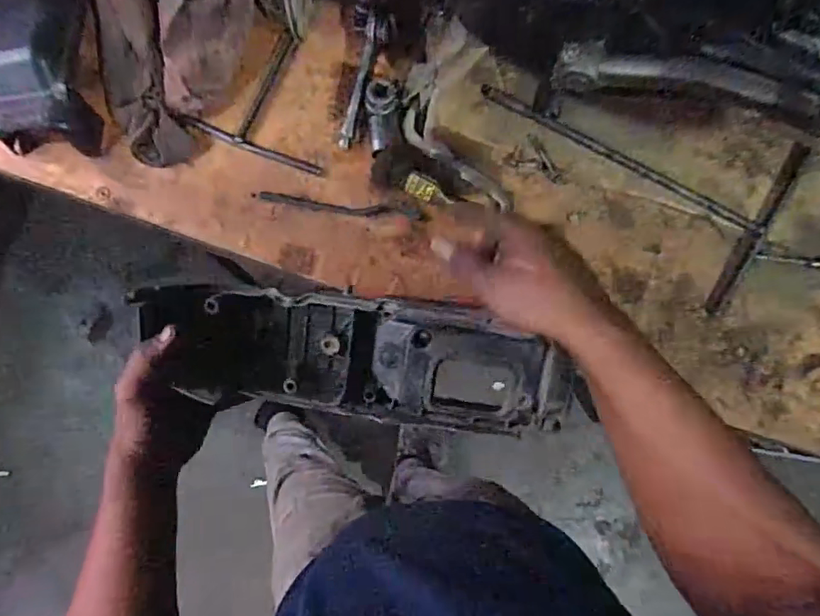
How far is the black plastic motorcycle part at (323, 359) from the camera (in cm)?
46.2
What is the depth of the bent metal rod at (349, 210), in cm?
57.0
